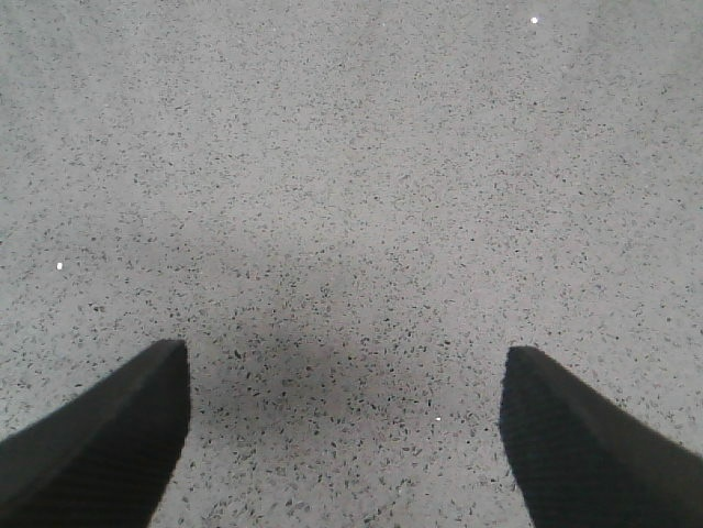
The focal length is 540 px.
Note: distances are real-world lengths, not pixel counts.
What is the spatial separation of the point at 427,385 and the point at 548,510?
0.200 meters

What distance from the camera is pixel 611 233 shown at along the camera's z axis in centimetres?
35.7

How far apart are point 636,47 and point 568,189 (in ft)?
0.589

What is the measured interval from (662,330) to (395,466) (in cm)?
18.0

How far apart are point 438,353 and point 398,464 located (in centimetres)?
6.4

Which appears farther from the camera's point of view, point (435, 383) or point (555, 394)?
point (435, 383)

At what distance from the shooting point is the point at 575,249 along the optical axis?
34.9 cm

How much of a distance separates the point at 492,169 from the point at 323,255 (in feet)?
0.455

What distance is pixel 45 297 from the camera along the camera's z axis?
30.8cm

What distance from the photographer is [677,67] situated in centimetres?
45.0

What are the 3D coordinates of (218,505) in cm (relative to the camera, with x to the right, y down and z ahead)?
(-6.2, 12.0, 25.9)

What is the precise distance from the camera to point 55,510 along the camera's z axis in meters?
0.066

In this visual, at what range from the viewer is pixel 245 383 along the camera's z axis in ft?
0.949

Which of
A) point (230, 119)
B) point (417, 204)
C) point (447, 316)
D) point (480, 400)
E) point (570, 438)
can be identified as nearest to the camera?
point (570, 438)

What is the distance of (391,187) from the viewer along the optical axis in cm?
36.5

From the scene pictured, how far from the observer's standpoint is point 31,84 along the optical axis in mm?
395

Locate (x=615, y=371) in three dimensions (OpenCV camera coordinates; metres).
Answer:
(0.150, 0.067, 0.307)

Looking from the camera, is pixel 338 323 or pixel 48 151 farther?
pixel 48 151

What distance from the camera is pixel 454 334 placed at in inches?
12.24

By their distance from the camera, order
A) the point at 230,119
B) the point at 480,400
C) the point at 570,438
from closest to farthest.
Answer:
the point at 570,438 < the point at 480,400 < the point at 230,119

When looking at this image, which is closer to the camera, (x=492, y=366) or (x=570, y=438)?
(x=570, y=438)

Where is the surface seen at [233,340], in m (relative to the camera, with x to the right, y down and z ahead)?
(-0.064, 0.050, 0.301)

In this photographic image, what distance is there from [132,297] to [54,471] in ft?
0.853
